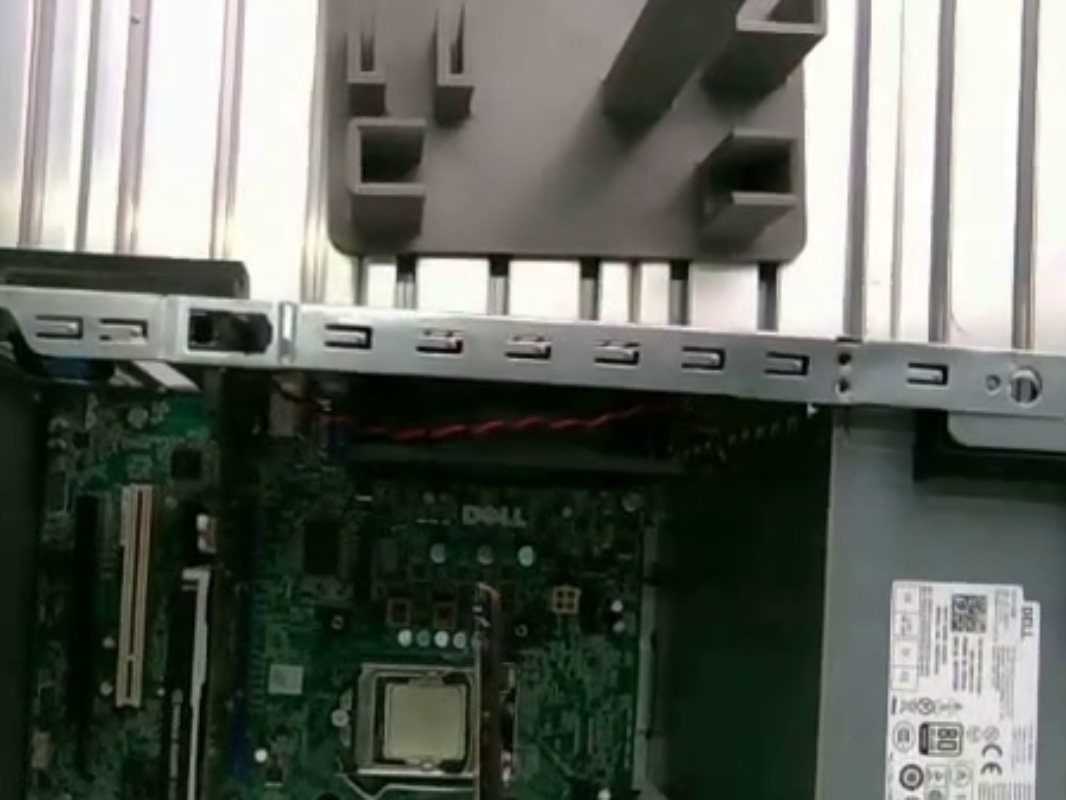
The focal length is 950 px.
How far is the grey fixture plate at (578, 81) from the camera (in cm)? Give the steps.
Actual size ≈ 21.2 cm
Edge pixels: (324, 102), (810, 102)
Apparent size = 810 - 324 = 486 px
Depth = focal length · actual size / apparent size = 950 · 21.2 / 486 = 41.4 cm
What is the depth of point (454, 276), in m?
0.401
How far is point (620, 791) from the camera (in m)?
0.389
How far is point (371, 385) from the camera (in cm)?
24.5
